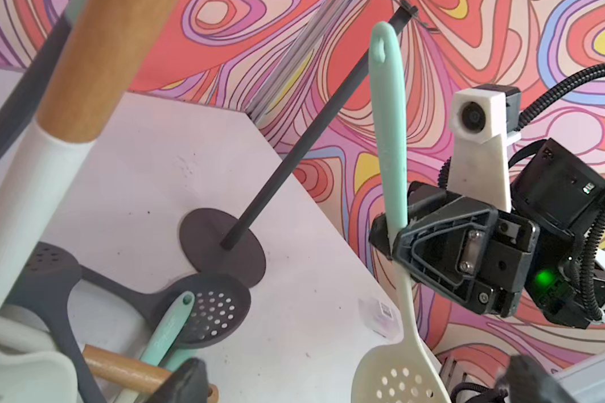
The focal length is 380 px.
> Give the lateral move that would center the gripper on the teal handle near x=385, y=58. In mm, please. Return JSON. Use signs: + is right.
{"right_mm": 15}
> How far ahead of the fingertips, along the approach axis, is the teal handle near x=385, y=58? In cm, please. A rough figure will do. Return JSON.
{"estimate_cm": 13}
